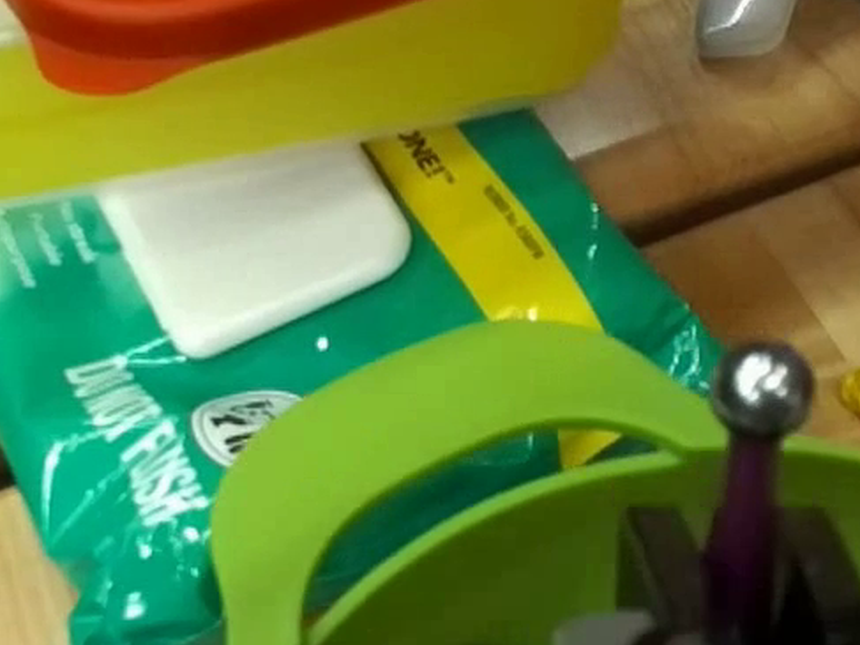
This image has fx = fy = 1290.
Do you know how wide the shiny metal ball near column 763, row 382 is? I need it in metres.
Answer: It measures about 0.011 metres.
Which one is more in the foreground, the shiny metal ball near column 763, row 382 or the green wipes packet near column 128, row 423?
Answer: The shiny metal ball is nearer.
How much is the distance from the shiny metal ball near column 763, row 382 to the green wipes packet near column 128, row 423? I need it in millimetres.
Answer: Best guess: 174 millimetres.
